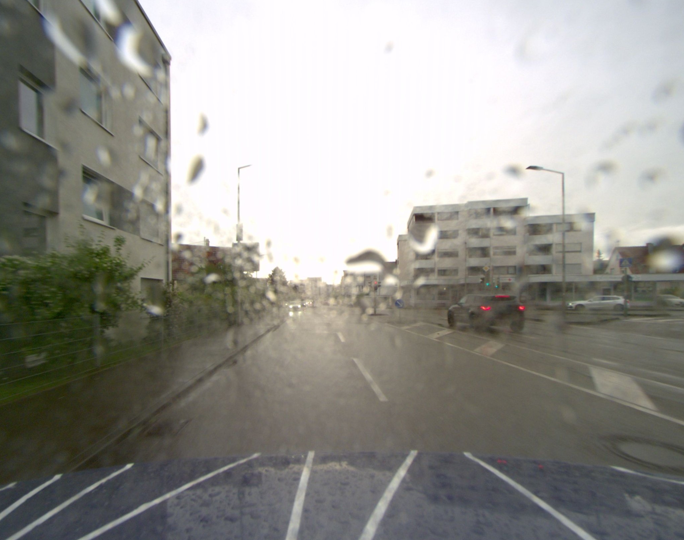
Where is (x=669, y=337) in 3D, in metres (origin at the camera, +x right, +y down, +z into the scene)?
(12.64, 2.71, 12.96)

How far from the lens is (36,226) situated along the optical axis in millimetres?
6657

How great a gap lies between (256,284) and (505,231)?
115ft

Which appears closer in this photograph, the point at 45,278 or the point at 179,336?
the point at 45,278

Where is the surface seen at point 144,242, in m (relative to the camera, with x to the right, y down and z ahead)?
(-7.24, -1.01, 10.53)

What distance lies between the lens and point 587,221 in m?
43.7

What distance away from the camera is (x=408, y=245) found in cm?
5516

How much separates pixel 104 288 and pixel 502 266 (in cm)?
4841

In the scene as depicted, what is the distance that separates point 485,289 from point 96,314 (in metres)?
43.6

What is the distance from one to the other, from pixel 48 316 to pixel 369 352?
741 centimetres

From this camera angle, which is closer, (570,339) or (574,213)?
(570,339)

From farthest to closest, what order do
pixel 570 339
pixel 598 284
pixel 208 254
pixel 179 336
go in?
pixel 598 284 → pixel 208 254 → pixel 570 339 → pixel 179 336

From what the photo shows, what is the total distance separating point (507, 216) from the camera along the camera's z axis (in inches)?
1805

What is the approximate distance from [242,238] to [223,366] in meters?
9.84

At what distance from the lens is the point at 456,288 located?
46.9 metres

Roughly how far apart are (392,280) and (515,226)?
32625 millimetres

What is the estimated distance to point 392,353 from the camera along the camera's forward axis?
28.9 feet

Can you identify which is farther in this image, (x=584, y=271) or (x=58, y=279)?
(x=584, y=271)

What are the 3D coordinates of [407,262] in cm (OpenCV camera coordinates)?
(1103, -117, 5497)

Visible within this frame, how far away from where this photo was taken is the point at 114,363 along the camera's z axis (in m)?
6.76

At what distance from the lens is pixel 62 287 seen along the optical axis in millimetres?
4988

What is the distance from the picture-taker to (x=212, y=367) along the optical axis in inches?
257

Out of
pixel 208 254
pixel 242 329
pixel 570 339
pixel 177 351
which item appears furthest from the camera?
pixel 208 254
